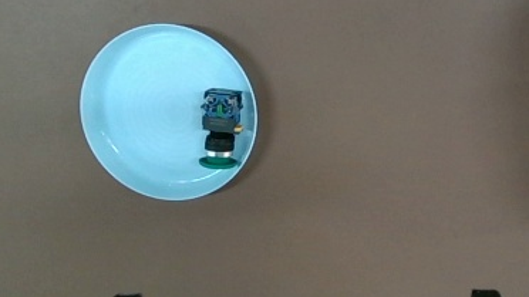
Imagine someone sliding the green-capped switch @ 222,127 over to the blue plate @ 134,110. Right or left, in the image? Left.
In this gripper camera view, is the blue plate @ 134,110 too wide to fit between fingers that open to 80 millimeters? Yes.
